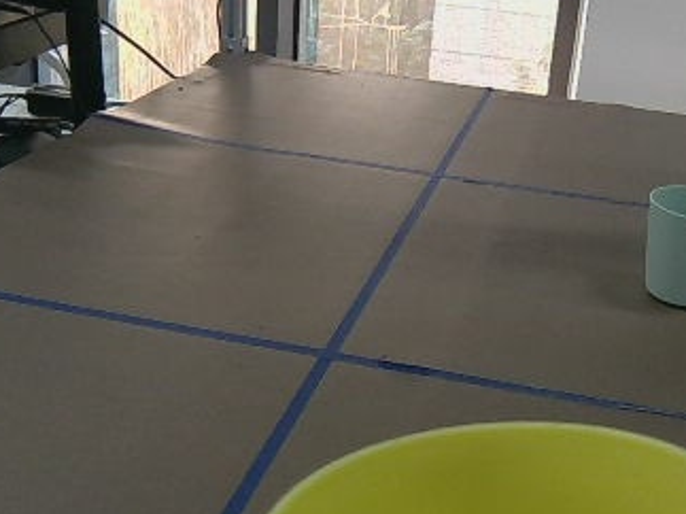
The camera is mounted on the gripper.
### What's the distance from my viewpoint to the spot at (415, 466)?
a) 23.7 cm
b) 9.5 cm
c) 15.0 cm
c)

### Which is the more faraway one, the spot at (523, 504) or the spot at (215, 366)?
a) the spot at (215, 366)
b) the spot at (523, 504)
a)

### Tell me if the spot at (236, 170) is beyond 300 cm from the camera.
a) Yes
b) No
b)

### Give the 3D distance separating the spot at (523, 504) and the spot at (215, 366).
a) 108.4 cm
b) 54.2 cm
b)

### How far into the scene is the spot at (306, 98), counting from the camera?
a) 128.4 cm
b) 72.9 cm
a)

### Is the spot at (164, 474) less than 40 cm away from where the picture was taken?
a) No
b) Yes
a)

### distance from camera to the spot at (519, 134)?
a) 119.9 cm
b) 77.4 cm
a)

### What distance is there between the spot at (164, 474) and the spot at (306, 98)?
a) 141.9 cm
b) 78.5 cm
b)

